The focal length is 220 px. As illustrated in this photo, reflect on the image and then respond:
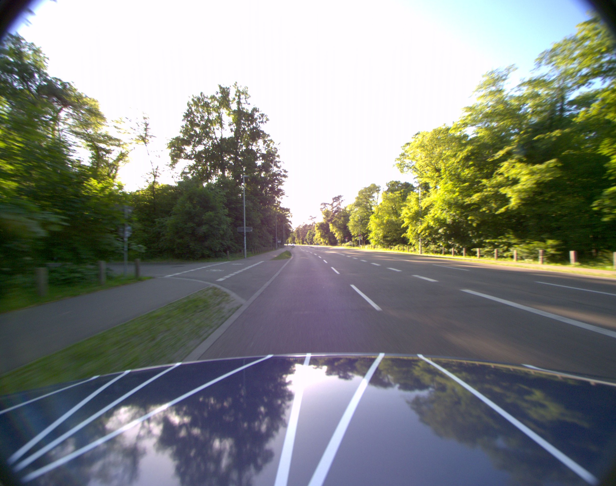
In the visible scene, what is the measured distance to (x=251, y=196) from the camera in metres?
28.4

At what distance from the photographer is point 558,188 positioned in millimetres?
15349

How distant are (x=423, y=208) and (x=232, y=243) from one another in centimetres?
2142

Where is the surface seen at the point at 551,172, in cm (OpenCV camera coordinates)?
(1391, -421, 1243)

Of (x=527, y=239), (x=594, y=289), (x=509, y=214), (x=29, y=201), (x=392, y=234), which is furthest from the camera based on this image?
(x=392, y=234)

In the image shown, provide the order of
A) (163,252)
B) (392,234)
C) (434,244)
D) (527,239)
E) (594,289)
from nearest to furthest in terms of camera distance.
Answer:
(594,289)
(527,239)
(163,252)
(434,244)
(392,234)

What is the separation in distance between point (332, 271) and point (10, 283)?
11229mm

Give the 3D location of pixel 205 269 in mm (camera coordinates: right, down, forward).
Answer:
(-6352, 1466, 13310)

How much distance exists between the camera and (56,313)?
523 centimetres

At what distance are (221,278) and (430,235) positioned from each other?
80.6ft

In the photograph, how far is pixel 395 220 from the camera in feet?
121

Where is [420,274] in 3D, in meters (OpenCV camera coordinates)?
(4.91, 1.30, 9.52)

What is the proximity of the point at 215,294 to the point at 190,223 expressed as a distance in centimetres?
1387

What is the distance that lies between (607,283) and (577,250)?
40.9ft

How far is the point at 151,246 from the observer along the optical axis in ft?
62.6

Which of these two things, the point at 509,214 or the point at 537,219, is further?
the point at 509,214

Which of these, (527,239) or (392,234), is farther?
(392,234)

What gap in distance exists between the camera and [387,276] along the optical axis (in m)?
9.52

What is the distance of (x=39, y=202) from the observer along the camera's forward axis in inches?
319

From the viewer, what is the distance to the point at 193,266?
1507 cm

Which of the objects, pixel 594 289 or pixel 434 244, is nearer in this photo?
pixel 594 289

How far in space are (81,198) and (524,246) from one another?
81.3 ft

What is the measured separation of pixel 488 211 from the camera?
667 inches
